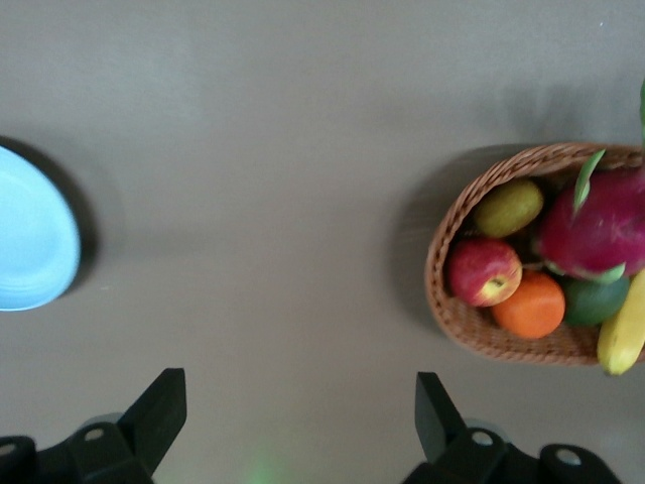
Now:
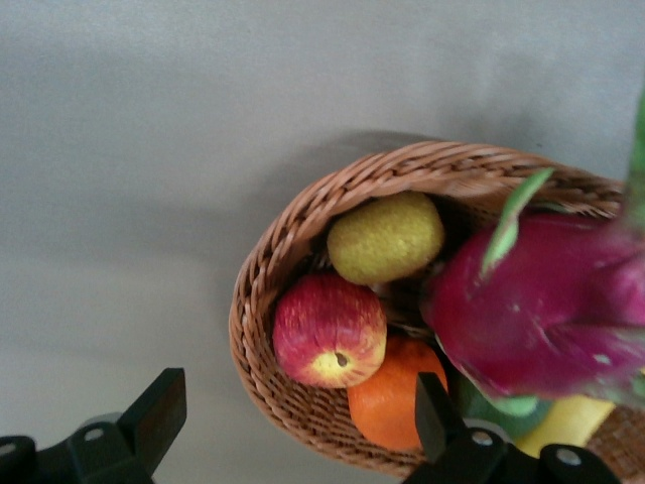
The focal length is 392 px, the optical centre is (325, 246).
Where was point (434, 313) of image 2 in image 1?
[547, 243]
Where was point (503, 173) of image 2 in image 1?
[571, 156]
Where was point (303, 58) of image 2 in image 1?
[434, 117]
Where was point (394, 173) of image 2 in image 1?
[512, 170]
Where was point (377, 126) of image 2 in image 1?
[481, 145]
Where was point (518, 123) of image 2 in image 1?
[565, 124]
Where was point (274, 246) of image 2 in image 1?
[451, 224]
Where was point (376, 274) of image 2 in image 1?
[511, 228]
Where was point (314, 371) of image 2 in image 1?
[483, 293]
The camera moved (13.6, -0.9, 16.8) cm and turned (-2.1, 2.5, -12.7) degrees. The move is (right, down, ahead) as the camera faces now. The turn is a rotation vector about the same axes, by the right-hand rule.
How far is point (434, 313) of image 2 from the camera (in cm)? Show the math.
In image 1: (547, 243)
Lens distortion: small
Corrected for the turn = (547, 243) rotated by (2.1, -2.5, 12.7) degrees = (522, 275)
Disparity in x = 522 - 434 = 88 px
Pixels from centre = 522 - 325 = 197 px
Depth = (focal length × move right - pixels from centre × move ahead) / disparity = (392 × 13.6 - 197 × 16.8) / 88 = (5331.2 - 3309.6) / 88 = 2021.6 / 88 = 23.0 cm
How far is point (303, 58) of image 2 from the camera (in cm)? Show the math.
In image 1: (434, 117)
Lens distortion: small
Corrected for the turn = (434, 117) rotated by (2.1, -2.5, 12.7) degrees = (444, 128)
Disparity in x = 444 - 303 = 141 px
Pixels from centre = 444 - 325 = 119 px
Depth = (focal length × move right - pixels from centre × move ahead) / disparity = (392 × 13.6 - 119 × 16.8) / 141 = (5331.2 - 1999.2) / 141 = 3332 / 141 = 23.6 cm
